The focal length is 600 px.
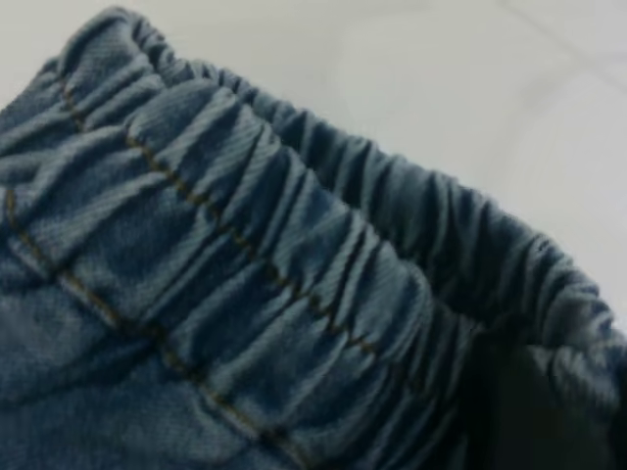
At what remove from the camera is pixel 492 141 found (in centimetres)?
28.7

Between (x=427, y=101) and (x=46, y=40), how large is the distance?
190 mm

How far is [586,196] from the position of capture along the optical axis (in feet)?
0.890

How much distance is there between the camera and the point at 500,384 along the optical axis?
4.00 inches

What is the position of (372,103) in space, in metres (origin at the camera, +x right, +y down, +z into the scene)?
(0.025, -0.066, 0.287)

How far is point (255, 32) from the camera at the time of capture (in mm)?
303

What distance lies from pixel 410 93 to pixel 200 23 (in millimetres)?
110

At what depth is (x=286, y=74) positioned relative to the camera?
289mm

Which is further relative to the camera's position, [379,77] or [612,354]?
[379,77]

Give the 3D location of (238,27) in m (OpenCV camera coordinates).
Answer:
(-0.041, -0.108, 0.304)

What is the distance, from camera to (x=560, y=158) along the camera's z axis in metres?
0.282

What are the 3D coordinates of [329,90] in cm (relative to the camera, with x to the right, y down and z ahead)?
(0.5, -7.3, 28.9)

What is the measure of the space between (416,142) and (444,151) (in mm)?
13

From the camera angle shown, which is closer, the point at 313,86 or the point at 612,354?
the point at 612,354

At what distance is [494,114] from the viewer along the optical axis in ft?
0.979

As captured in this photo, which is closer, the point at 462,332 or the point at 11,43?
the point at 462,332

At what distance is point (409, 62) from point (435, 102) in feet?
0.099

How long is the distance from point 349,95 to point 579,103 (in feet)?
0.389

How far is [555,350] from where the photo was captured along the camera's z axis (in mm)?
115

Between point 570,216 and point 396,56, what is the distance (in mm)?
119

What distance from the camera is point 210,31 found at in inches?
11.77
